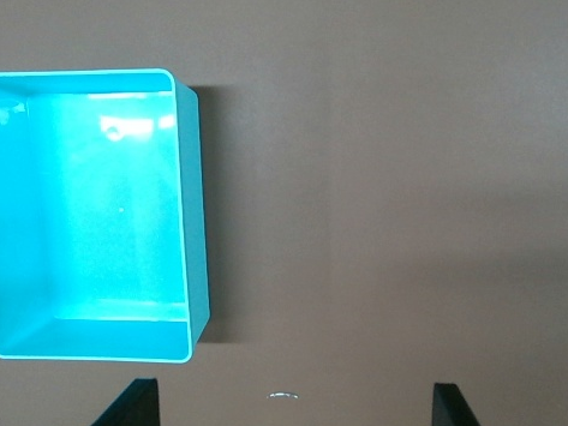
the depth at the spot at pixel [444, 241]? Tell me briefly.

I'd estimate 57.4 cm.

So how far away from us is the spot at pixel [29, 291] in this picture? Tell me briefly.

Around 62.2 cm.

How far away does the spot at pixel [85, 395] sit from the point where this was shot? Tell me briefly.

It's 67.6 cm away.

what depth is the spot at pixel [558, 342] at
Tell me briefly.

That's 57.1 cm.

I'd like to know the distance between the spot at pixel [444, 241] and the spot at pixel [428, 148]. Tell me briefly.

~12.0 cm

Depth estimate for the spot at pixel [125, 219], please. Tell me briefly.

62.8 cm from the camera.

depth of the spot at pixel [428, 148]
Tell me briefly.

Depth: 56.1 cm.

